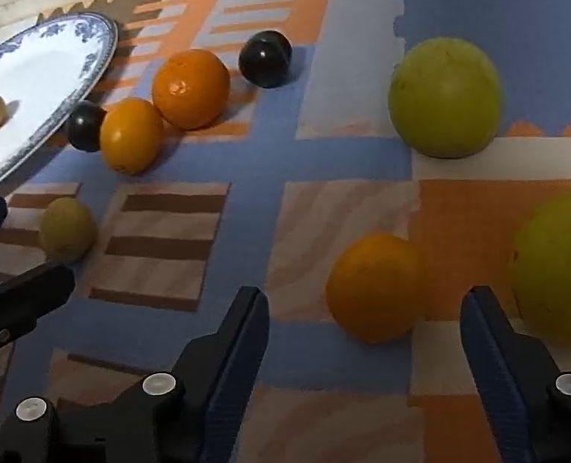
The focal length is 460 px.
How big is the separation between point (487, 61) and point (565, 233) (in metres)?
0.08

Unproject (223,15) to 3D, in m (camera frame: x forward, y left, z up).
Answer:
(0.291, 0.047, 0.147)

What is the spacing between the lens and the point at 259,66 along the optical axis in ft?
0.72

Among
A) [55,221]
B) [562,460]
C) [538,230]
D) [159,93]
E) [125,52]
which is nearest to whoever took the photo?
[562,460]

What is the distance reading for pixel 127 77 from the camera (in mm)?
271

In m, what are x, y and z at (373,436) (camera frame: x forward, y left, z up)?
(0.129, -0.024, -0.064)

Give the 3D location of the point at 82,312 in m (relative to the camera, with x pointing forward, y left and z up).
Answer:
(0.177, 0.086, -0.036)

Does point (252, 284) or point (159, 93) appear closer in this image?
point (252, 284)

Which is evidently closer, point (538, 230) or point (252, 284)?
point (538, 230)

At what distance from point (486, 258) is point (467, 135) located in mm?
48

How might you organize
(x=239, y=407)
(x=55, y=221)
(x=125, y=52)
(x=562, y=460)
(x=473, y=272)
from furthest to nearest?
(x=125, y=52), (x=55, y=221), (x=473, y=272), (x=239, y=407), (x=562, y=460)

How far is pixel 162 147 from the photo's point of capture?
22.3 cm

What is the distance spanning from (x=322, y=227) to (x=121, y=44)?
0.737ft

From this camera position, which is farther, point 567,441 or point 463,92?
point 463,92

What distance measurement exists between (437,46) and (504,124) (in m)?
0.05

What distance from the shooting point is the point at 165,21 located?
0.30 m

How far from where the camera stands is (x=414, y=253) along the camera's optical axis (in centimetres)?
13.6

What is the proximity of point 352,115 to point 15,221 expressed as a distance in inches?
7.36

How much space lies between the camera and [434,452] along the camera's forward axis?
12.2 cm

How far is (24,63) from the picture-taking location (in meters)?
0.32

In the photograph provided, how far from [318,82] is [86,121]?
12.5 cm

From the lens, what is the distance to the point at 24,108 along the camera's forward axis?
11.06 inches

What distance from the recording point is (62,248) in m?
0.18
